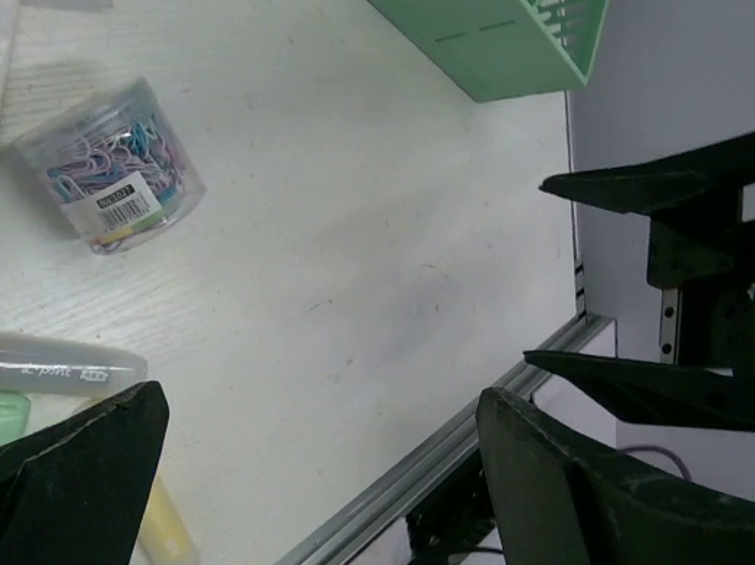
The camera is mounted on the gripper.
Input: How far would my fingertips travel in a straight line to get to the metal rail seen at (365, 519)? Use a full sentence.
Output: The metal rail seen at (365, 519) is located 32.7 centimetres from the end effector's fingertips.
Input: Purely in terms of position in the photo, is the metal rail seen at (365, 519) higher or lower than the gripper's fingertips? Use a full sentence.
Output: In the photo, the metal rail seen at (365, 519) appears lower than the gripper's fingertips.
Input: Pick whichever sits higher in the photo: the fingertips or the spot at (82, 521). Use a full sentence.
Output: The fingertips are higher in the photo.
